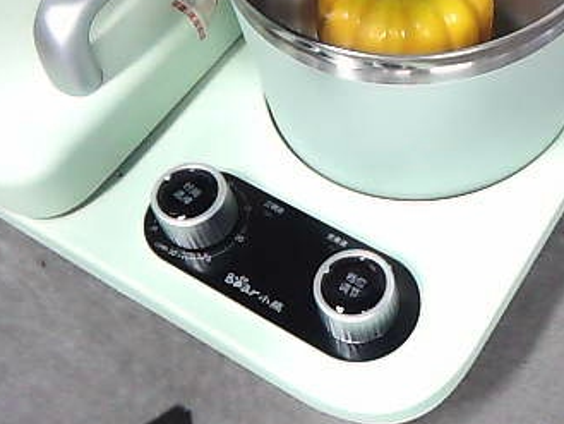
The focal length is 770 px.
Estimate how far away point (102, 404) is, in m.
0.368
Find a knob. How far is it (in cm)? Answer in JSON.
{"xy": [354, 280], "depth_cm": 30.6}
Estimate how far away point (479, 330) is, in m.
0.313
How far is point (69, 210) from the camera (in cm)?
34.9
